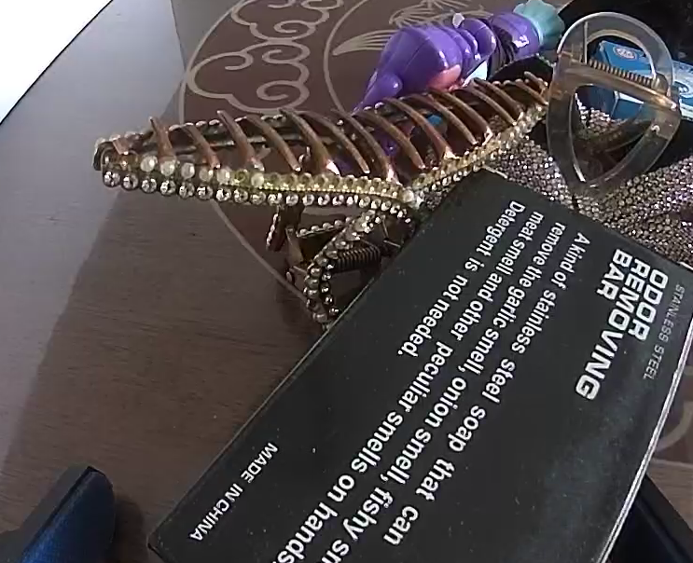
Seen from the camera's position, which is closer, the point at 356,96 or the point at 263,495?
the point at 263,495

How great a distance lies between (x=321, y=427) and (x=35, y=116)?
18.7 cm

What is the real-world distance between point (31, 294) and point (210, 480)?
3.83 inches

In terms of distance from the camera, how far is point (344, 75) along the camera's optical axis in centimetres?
20.5

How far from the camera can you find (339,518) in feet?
0.250

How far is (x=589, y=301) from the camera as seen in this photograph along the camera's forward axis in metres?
0.097

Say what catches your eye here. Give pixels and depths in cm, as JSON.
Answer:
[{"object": "purple toy", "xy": [442, 61], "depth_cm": 12.0}, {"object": "black odor-removing-bar box", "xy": [442, 457], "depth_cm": 8.1}]

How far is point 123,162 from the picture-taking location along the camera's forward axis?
3.95 inches

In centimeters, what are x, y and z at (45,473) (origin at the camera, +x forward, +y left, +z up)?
(11.3, 6.9, -4.3)

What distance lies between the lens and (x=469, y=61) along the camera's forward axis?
130mm

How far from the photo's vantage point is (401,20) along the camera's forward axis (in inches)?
9.21

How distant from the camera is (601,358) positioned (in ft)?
0.296

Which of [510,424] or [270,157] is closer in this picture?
[510,424]

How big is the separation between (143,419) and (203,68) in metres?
0.147

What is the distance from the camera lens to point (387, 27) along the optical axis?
0.752ft

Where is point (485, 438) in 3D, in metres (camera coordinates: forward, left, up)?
(0.083, -0.021, -0.024)

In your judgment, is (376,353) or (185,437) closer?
(376,353)
